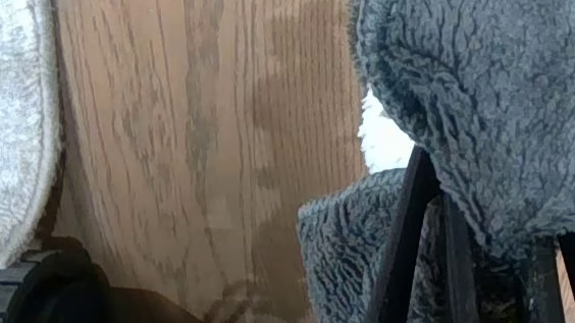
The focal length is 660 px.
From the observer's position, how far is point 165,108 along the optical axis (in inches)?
19.89

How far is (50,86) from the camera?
0.509 meters

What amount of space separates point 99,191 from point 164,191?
52mm

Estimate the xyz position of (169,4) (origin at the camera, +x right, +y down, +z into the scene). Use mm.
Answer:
(-78, -107, 472)

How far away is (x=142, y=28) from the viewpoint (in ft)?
1.587

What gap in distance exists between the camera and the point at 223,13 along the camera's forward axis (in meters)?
0.465

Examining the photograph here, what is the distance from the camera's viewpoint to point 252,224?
1.739 feet

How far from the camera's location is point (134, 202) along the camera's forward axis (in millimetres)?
545

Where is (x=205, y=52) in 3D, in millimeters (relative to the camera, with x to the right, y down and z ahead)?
(-55, -77, 480)

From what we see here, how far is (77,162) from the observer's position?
54.2 centimetres

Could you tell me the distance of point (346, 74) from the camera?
0.461 meters

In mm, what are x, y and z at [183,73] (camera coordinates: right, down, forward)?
(-72, -63, 491)

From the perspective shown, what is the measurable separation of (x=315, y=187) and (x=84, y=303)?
202mm

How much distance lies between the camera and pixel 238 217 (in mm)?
530

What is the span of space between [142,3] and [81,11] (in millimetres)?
45
